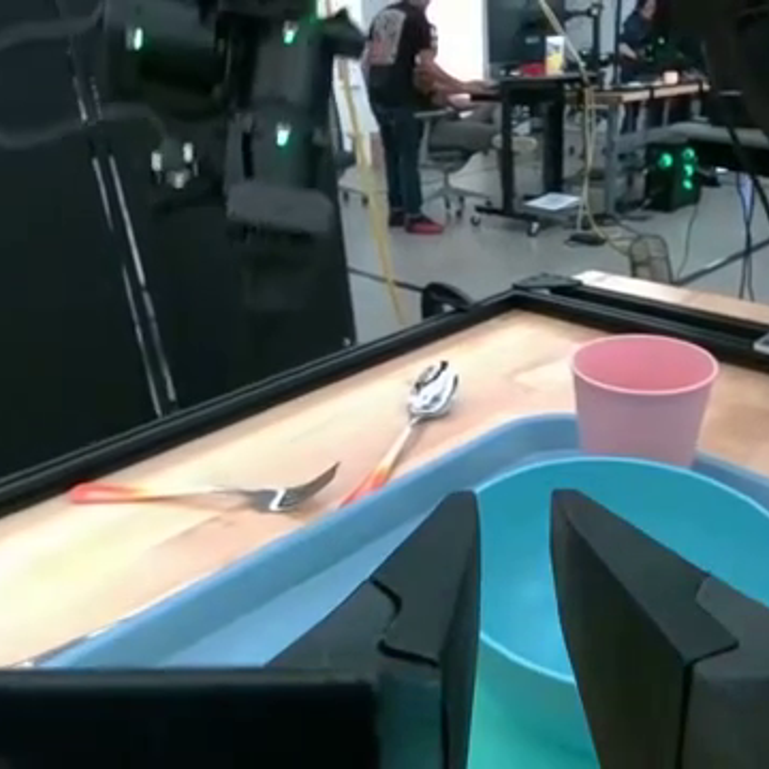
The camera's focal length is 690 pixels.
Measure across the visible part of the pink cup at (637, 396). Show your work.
Real size ≈ 7.1 cm
Opposite edges: (575, 387), (706, 406)
Size in pixels = √((706 − 575)² + (406 − 387)²) = 132 px
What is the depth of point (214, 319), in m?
2.286
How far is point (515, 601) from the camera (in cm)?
33.6
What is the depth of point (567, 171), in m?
4.842
